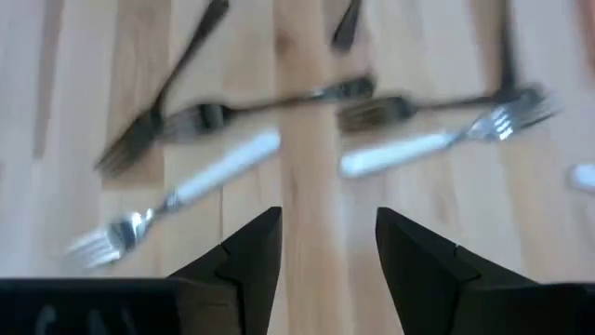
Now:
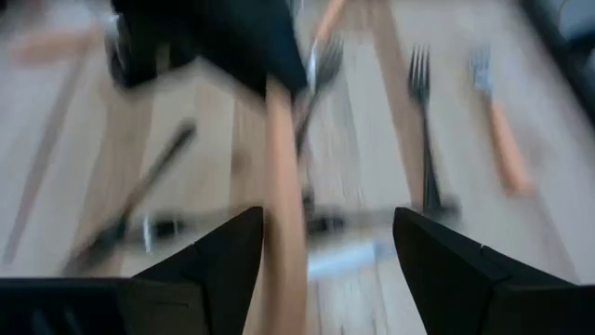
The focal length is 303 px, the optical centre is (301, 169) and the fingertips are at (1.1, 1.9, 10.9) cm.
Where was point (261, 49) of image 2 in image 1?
out of view
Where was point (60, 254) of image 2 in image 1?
[95, 149]
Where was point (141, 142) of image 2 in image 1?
[166, 20]
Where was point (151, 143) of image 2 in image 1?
[176, 16]
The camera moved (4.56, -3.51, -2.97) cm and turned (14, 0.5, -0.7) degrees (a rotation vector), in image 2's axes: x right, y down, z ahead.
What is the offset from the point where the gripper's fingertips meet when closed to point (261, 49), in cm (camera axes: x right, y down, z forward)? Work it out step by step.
In image 1: out of view, so can't triangulate
Estimated depth ≈ 11.7 cm
Right of the camera = (x − centre x) × depth ÷ focal length = (261 − 301) × 11.7 ÷ 303 = -1.5 cm
Down from the camera = (y − centre y) × depth ÷ focal length = (49 − 169) × 11.7 ÷ 303 = -4.6 cm
Offset = (right, down, depth) − fingertips = (-1.5, -4.6, 11.7) − (1.1, 1.9, 10.9) = (-2.6, -6.5, 0.8) cm
If I closed now, would that point be between the fingertips? no
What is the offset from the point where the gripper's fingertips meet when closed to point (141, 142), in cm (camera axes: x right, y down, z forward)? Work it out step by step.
In image 1: (166, 20)
Lens distortion: small
Without the rotation = (166, 20) rotated by (-14, -0.5, 0.7) degrees = (175, 102)
Parallax in y = 102 − 142 = -40 px
Pixels from centre = 102 − 169 = -67 px
Depth = (focal length × move down − pixels from centre × move ahead) ÷ parallax = (303 × (-3.51) − (-67) × (-2.97)) ÷ (-40) = (-1063.53 − 198.99) ÷ (-40) = -1262.52 ÷ (-40) = 31.6 cm
Right of the camera ≈ -16.9 cm
Down from the camera ≈ -2.8 cm
Offset = (right, down, depth) − fingertips = (-16.9, -2.8, 31.6) − (1.1, 1.9, 10.9) = (-18.0, -4.7, 20.7) cm
If I closed now, would that point be between the fingertips? no
